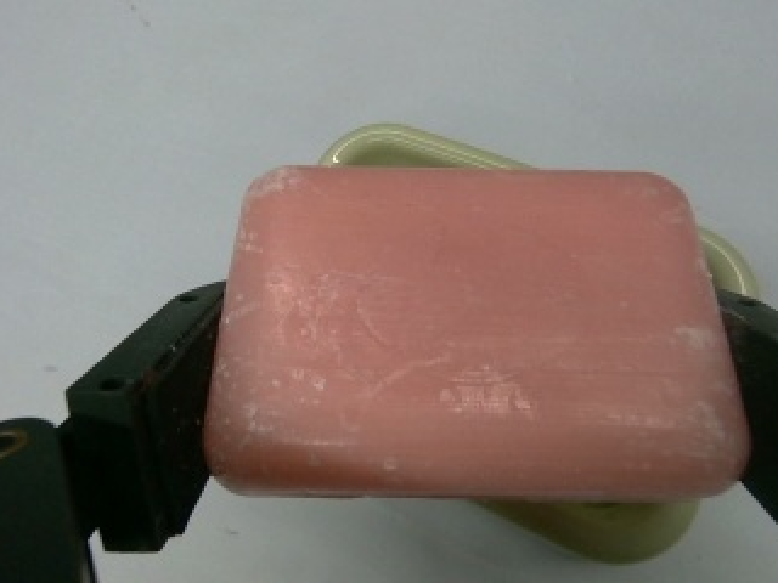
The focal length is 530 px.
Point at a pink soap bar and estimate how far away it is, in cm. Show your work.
Pixel: (470, 353)
Edges: (221, 329), (725, 338)
Size in pixels = sqrt((725 - 221)^2 + (338 - 329)^2) = 504 px
True size ≈ 7.1 cm
Depth = focal length * true size / size in pixels = 530 * 7.1 / 504 = 7.5 cm
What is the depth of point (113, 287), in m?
0.188
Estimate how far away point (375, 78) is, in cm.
20.5
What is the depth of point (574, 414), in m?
0.069
